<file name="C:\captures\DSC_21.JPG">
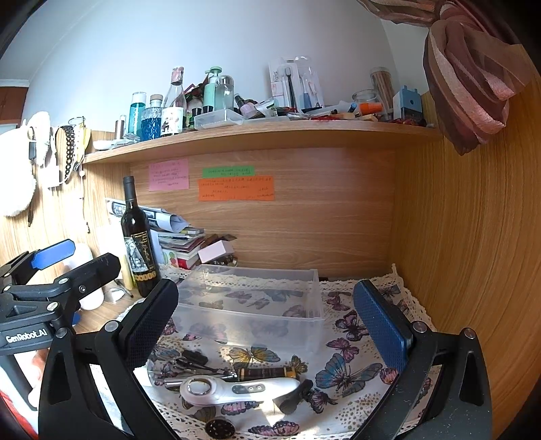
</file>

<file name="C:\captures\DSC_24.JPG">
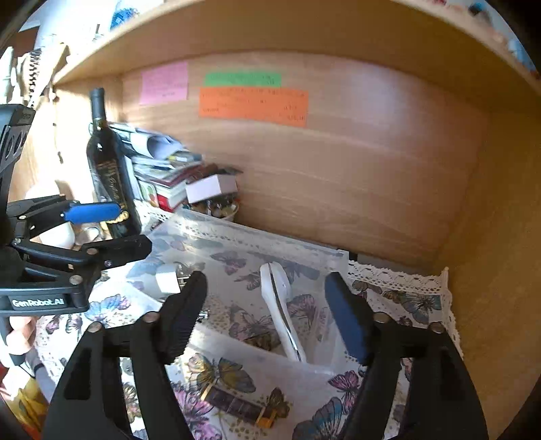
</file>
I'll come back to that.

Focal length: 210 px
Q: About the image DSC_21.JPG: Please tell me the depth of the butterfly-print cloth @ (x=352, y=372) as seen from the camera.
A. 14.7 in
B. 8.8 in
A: B
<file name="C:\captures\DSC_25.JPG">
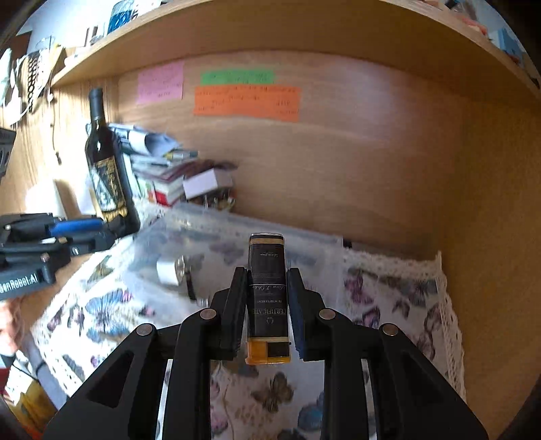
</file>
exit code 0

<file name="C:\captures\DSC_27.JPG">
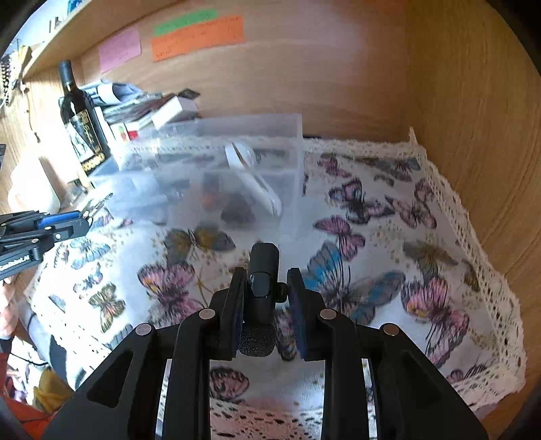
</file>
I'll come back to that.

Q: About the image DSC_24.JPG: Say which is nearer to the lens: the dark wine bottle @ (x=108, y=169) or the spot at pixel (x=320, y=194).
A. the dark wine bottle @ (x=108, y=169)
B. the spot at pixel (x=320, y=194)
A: A
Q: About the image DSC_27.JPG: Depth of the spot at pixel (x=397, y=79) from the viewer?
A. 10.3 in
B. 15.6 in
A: A
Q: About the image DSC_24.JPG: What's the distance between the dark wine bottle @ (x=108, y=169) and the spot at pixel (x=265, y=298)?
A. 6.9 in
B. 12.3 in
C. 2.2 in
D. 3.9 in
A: B
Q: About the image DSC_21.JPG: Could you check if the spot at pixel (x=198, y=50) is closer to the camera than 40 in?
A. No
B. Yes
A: B
